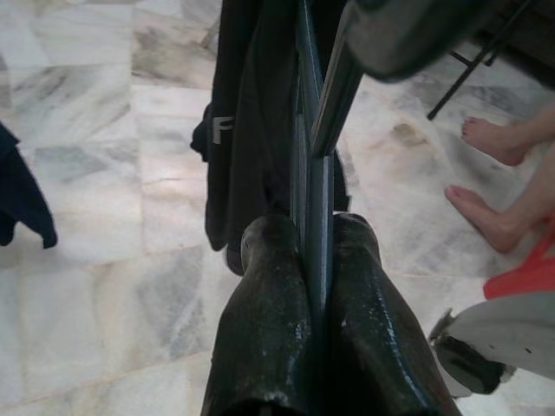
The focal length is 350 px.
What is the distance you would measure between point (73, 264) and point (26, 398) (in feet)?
0.885

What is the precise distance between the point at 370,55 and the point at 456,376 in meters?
0.471

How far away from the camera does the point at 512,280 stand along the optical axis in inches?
32.93

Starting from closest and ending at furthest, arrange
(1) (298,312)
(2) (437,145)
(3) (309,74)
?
1. (1) (298,312)
2. (3) (309,74)
3. (2) (437,145)

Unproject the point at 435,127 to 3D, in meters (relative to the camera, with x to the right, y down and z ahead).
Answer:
(0.522, -0.276, 1.142)

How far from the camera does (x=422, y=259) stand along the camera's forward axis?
0.918 metres

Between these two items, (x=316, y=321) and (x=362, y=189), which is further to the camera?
(x=362, y=189)

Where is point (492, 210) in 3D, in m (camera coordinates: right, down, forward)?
(0.587, -0.003, 0.945)

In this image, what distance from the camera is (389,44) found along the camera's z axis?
0.061 metres

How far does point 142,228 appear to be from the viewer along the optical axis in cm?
85.7

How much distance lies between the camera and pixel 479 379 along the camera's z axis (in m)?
0.389

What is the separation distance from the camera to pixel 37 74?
1040mm

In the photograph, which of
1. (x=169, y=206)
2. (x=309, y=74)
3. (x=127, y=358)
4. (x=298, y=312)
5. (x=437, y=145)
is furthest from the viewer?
(x=437, y=145)

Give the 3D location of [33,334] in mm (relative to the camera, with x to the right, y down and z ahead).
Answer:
(-511, 259, 724)

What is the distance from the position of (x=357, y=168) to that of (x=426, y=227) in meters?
0.254

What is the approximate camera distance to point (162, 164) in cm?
94.6

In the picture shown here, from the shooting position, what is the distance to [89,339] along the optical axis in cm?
73.3

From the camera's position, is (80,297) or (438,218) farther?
(438,218)

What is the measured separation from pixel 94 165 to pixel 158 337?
19.21 inches

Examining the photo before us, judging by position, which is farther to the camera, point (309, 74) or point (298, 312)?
point (309, 74)

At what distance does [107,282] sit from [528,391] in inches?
39.85

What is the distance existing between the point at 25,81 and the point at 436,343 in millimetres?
1246

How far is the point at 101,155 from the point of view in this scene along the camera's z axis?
0.936 m
